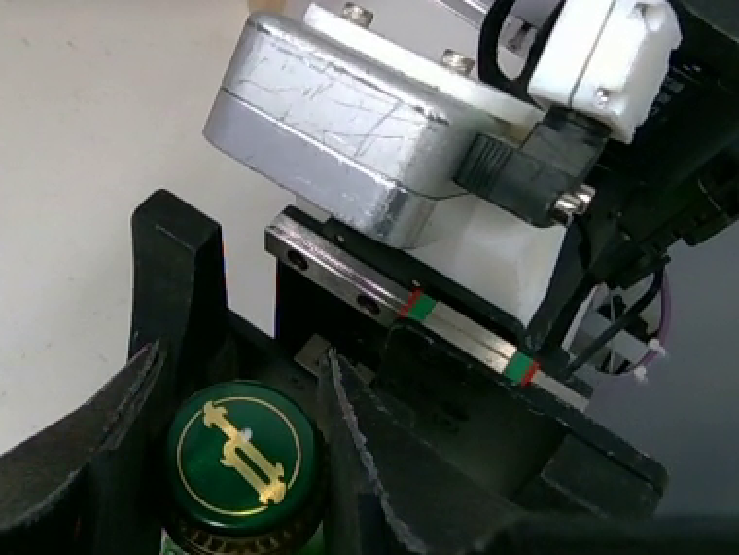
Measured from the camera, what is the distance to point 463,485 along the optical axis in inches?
3.41

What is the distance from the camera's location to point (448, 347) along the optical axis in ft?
0.543

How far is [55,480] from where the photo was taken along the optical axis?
80 mm

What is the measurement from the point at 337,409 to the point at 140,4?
1.998 ft

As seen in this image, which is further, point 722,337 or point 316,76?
point 722,337

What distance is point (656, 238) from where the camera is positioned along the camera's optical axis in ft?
0.852

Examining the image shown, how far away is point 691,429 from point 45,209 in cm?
51.3

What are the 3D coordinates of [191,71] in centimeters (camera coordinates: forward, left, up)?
(62.1, 14.8, 17.2)

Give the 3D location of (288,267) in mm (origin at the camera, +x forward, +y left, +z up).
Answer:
(196, 21, 3)

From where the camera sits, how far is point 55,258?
0.519 metres

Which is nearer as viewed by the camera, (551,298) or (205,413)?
(205,413)

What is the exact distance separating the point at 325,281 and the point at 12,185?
437mm

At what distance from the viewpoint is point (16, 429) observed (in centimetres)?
46.4

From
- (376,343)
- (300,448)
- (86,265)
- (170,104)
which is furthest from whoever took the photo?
(170,104)

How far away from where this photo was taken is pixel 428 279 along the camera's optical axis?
17.6 centimetres

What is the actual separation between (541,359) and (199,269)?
7.9 centimetres

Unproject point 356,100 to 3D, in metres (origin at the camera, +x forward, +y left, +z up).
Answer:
(0.127, 0.002, 0.029)

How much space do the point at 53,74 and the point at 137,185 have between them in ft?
0.396

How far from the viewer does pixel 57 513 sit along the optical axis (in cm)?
7.0

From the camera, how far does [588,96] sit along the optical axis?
0.500 feet

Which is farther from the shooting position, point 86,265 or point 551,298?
point 86,265

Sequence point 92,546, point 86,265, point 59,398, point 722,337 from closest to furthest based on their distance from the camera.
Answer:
point 92,546, point 59,398, point 86,265, point 722,337

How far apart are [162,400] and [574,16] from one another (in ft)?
0.361
